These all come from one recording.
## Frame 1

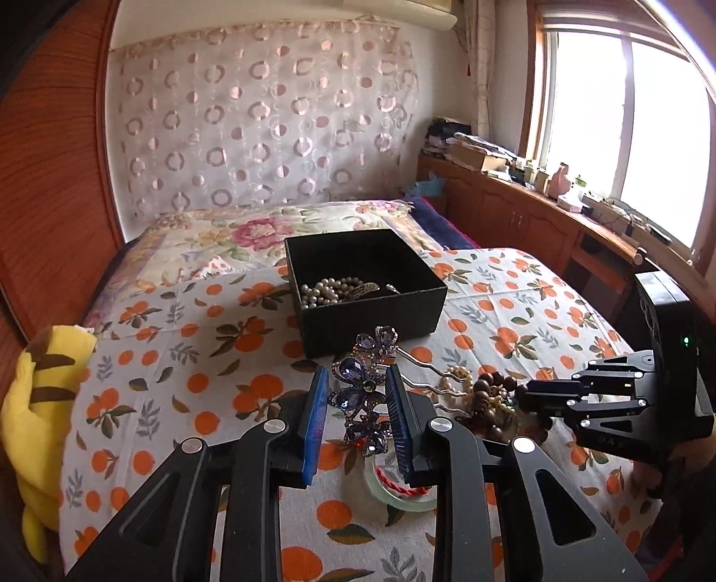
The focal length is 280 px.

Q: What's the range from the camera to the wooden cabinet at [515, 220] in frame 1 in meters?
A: Approximately 1.325m
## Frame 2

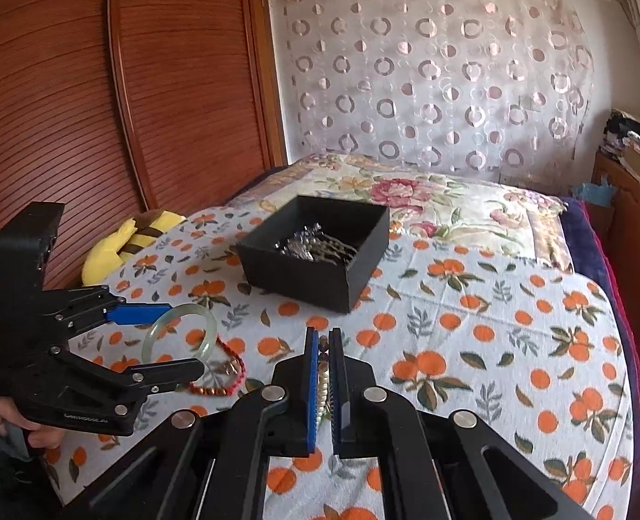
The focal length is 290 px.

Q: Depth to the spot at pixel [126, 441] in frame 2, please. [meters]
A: Approximately 0.164m
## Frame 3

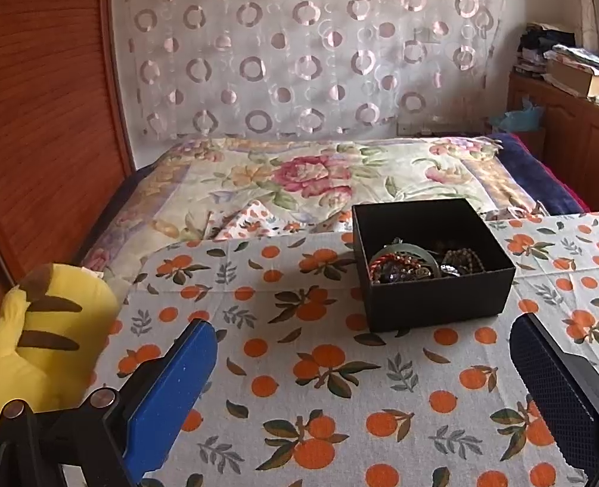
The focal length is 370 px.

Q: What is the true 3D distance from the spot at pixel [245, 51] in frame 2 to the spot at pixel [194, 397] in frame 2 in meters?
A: Approximately 1.406m
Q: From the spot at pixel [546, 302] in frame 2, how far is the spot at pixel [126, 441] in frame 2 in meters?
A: Approximately 0.427m
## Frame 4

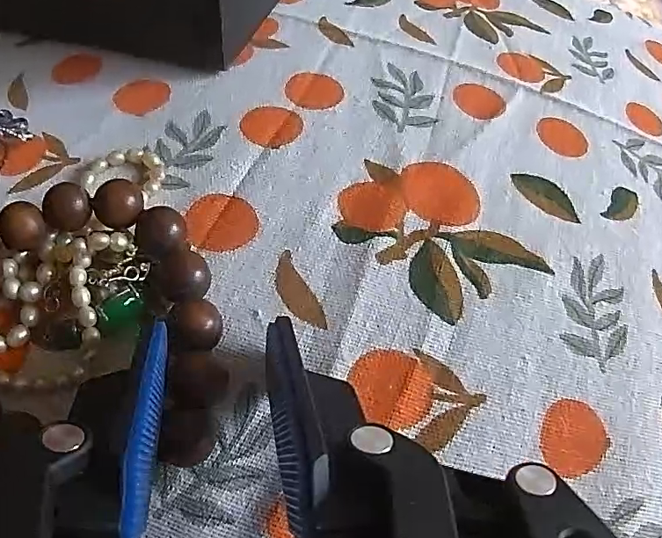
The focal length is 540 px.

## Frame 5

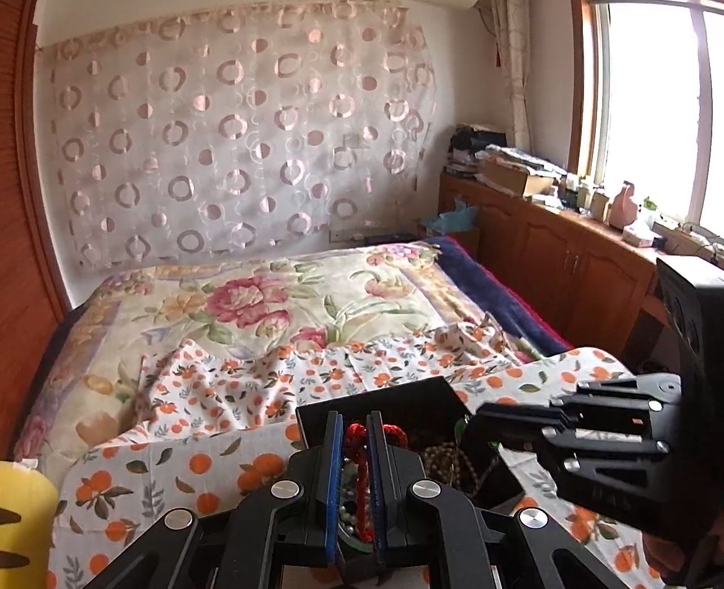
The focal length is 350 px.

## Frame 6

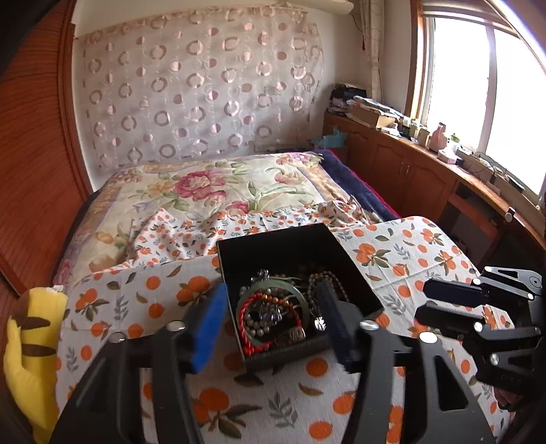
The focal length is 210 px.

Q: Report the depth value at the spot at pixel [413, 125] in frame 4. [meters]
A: Approximately 0.181m
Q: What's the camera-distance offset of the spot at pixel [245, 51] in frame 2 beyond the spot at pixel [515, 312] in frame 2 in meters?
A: Approximately 0.817m
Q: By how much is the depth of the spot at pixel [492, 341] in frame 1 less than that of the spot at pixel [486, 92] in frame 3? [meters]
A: 1.672m
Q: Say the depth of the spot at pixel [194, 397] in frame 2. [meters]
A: Approximately 0.205m
